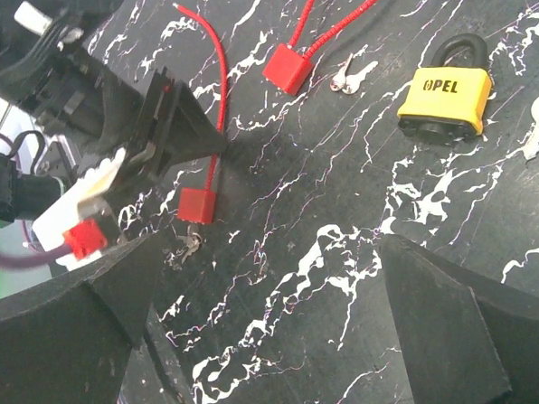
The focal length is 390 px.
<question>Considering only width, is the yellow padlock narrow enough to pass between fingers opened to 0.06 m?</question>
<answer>Yes.</answer>
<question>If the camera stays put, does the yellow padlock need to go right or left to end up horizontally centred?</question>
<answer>Left.</answer>
